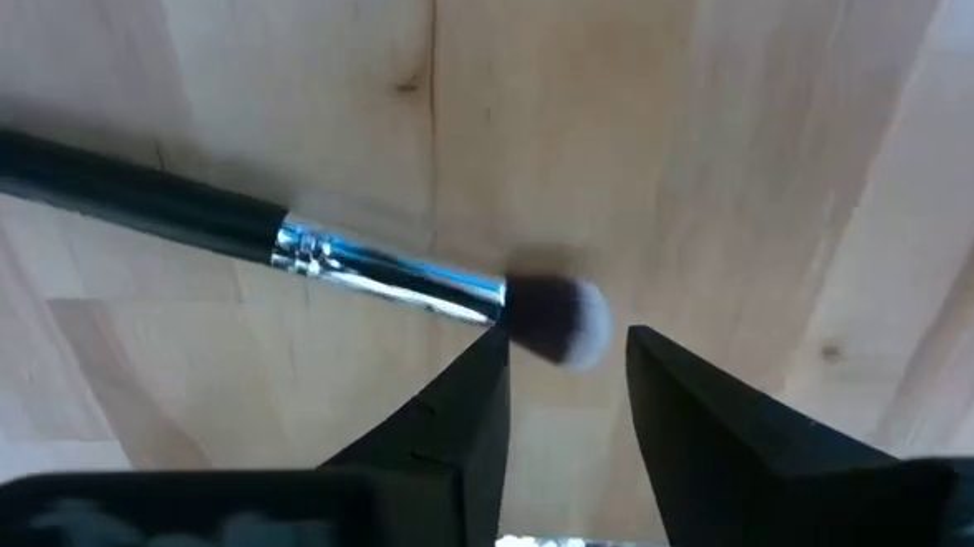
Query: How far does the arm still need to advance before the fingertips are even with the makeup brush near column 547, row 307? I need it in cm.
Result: 1.3 cm more.
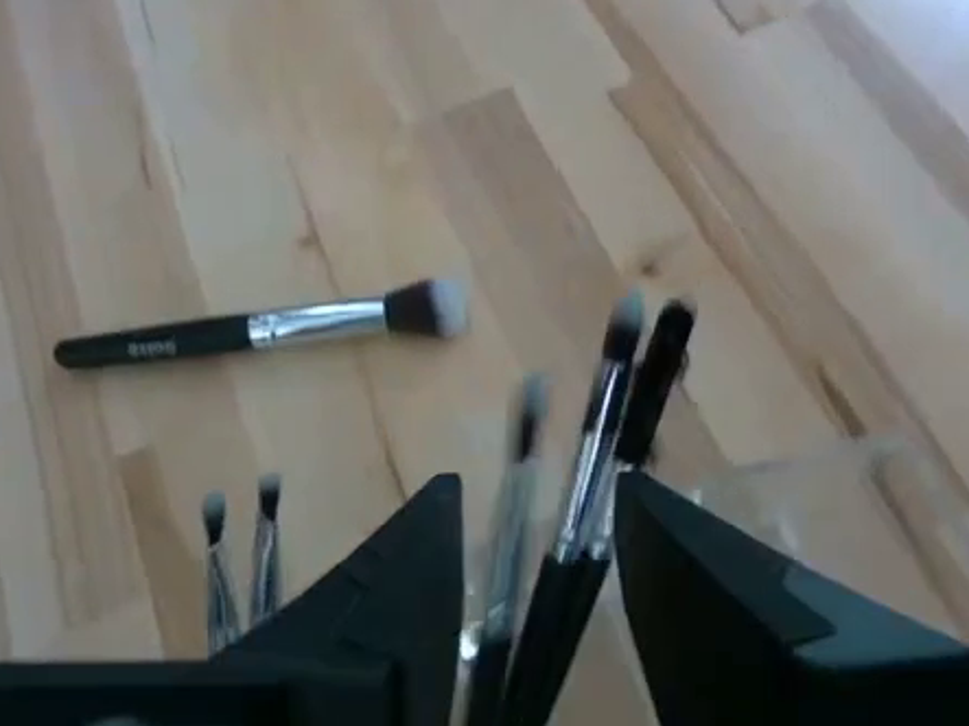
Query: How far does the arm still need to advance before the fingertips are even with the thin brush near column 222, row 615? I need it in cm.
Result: 8.1 cm more.
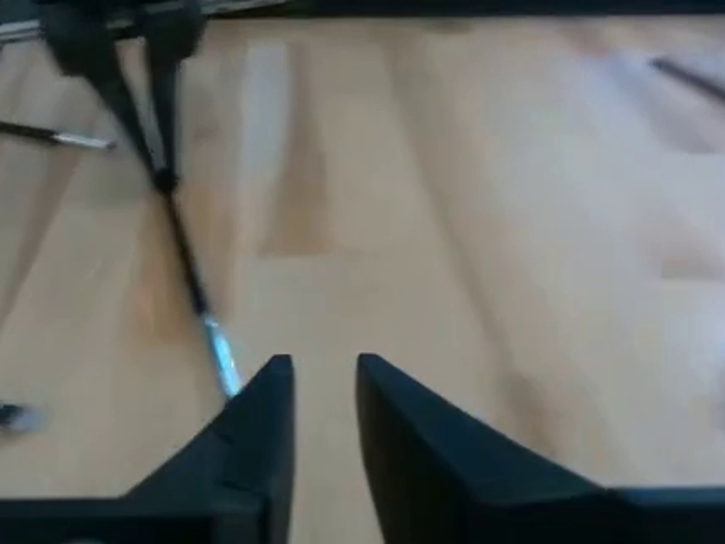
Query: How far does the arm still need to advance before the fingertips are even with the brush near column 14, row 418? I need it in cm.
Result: 5.9 cm more.
